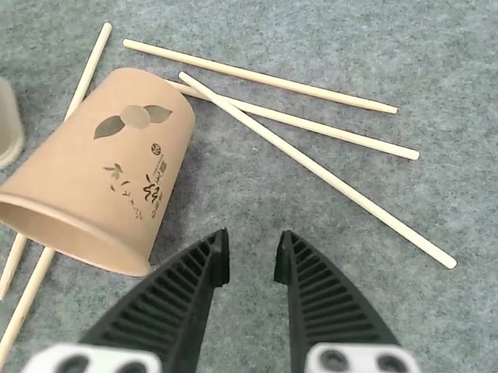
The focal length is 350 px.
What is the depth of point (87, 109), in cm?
16.1
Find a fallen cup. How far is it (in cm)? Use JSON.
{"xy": [109, 187], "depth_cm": 14.3}
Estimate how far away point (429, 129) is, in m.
0.21
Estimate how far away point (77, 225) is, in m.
0.13
